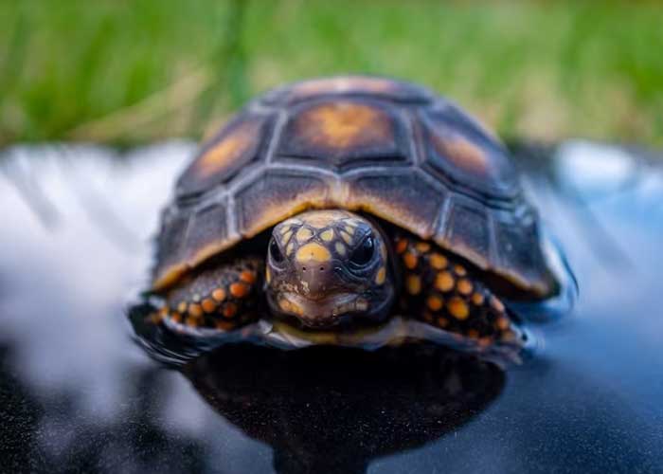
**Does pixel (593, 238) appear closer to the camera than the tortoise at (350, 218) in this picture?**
No.

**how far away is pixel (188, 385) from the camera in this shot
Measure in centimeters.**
Approximately 24.4 cm.

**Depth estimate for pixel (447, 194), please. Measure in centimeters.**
Approximately 27.7 cm.

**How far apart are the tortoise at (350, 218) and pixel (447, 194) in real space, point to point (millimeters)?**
Approximately 32 mm.

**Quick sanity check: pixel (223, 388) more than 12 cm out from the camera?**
Yes.

